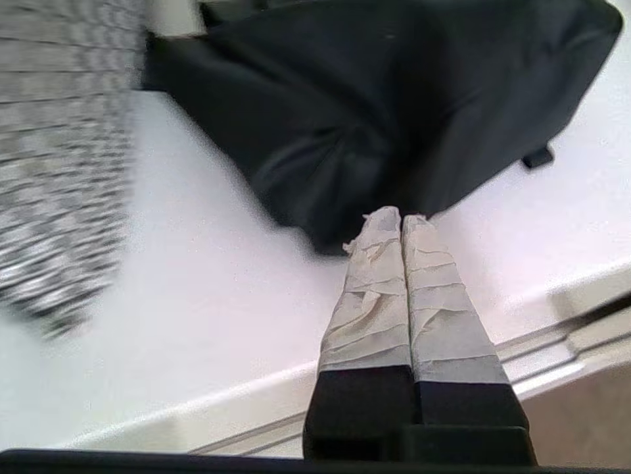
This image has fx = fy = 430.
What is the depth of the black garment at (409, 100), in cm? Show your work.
True span ~ 32.9 cm
Opposite edges: (226, 152), (612, 44)
Apparent span = sqrt((612 - 226)**2 + (152 - 44)**2) = 401 px
Depth = focal length * true span / apparent span = 430 * 32.9 / 401 = 35.3 cm
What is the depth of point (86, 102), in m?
0.281
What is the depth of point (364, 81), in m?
0.361
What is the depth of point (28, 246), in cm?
24.8
